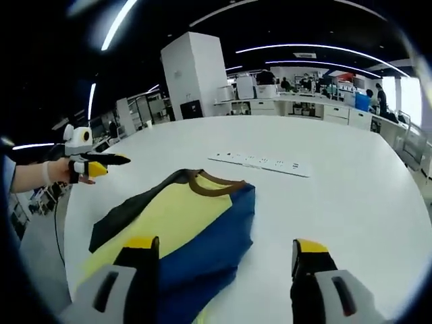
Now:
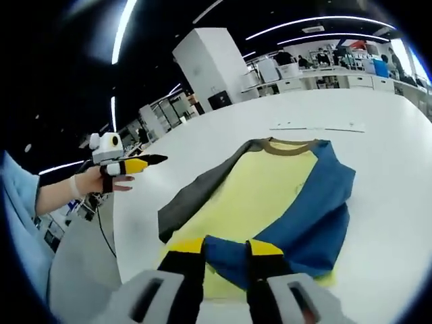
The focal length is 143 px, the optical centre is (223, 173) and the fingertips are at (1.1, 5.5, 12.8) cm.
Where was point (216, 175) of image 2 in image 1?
[139, 203]
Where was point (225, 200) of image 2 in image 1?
[134, 230]
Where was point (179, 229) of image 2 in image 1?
[99, 248]
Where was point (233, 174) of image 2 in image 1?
[150, 206]
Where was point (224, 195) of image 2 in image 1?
[136, 225]
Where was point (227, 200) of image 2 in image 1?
[136, 232]
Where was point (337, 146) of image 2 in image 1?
[264, 190]
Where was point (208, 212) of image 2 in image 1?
[120, 239]
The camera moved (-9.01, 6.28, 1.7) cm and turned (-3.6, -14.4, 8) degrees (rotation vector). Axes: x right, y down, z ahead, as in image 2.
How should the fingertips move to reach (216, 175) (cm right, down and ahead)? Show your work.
Same point in image 1: (139, 203)
Lens distortion: too large to triangulate
Depth by eye ≈ 30.1 cm
Right of the camera = (x - centre x) · depth / focal length = (216 - 223) · 30.1 / 143 = -1.5 cm
Down from the camera = (y - centre y) · depth / focal length = (175 - 173) · 30.1 / 143 = 0.4 cm
From the fingertips = (right, down, depth) - fingertips = (-1.5, 0.4, 30.1) - (1.1, 5.5, 12.8) = (-2.6, -5.1, 17.3) cm
Between the fingers? no
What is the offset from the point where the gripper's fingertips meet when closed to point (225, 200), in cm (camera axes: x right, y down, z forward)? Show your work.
Same point in image 1: (134, 230)
Lens distortion: too large to triangulate
Depth by eye ≈ 22.3 cm
Right of the camera = (x - centre x) · depth / focal length = (225 - 223) · 22.3 / 143 = 0.3 cm
Down from the camera = (y - centre y) · depth / focal length = (200 - 173) · 22.3 / 143 = 4.2 cm
From the fingertips = (right, down, depth) - fingertips = (0.3, 4.2, 22.3) - (1.1, 5.5, 12.8) = (-0.8, -1.3, 9.5) cm
Between the fingers? no
